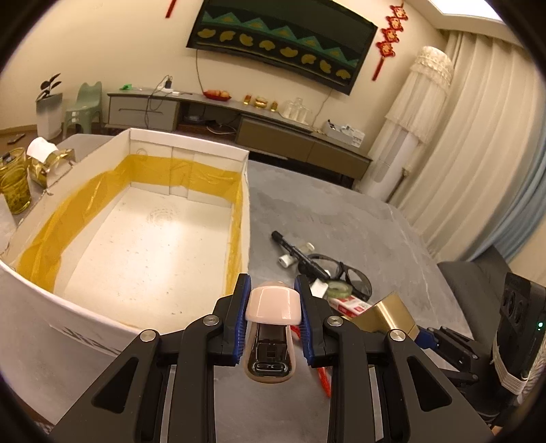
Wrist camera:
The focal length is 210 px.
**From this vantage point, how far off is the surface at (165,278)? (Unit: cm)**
24.3 centimetres.

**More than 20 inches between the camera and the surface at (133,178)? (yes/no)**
No.

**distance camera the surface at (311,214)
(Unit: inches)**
19.0 inches.

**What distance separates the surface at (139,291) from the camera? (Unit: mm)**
216 millimetres.

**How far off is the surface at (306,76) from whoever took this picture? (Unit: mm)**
1375 millimetres.

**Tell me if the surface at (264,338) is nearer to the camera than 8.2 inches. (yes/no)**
Yes.

